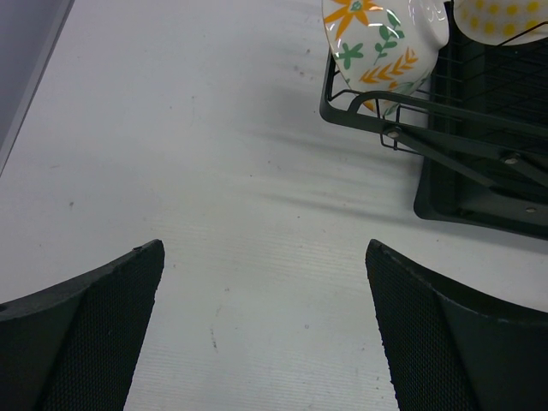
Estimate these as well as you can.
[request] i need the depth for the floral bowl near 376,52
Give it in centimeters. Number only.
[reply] 22.5
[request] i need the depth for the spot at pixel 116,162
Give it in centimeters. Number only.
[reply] 37.7
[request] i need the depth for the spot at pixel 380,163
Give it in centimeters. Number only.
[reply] 41.3
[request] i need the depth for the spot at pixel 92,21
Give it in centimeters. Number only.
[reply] 42.1
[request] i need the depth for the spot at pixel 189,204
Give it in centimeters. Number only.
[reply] 37.4
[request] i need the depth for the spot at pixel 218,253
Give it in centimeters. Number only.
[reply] 36.4
